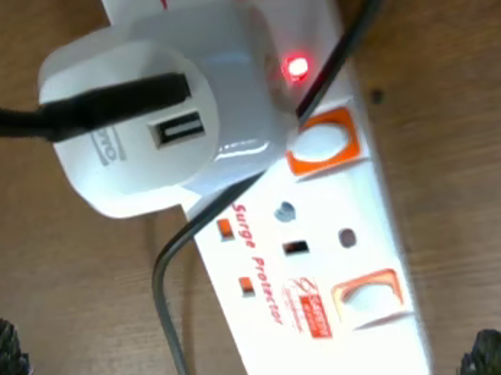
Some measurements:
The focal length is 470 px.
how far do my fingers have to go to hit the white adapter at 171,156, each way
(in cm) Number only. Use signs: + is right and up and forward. (-1.9, +2.7, +3.6)
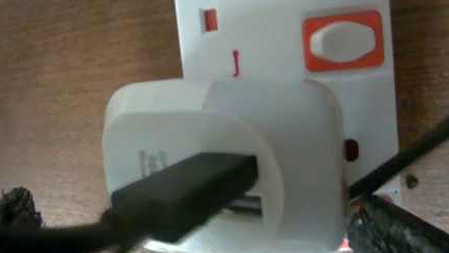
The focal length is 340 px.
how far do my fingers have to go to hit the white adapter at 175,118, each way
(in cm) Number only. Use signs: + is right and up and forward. (-0.6, +2.9, +0.0)
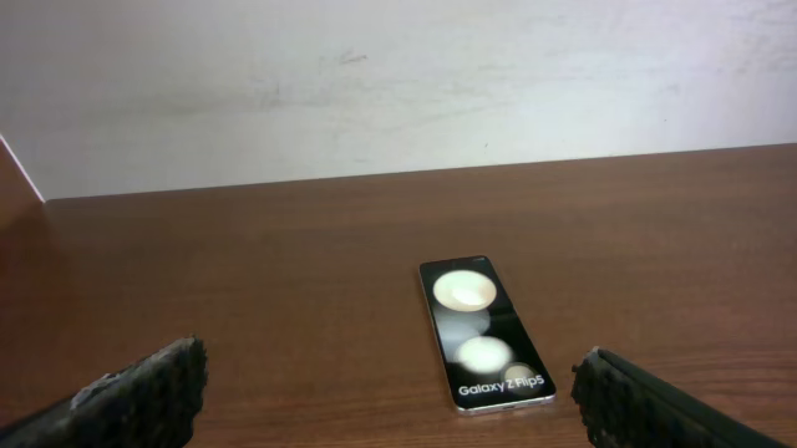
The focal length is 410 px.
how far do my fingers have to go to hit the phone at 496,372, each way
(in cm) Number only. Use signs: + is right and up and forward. (+6.9, -14.9, +14.1)
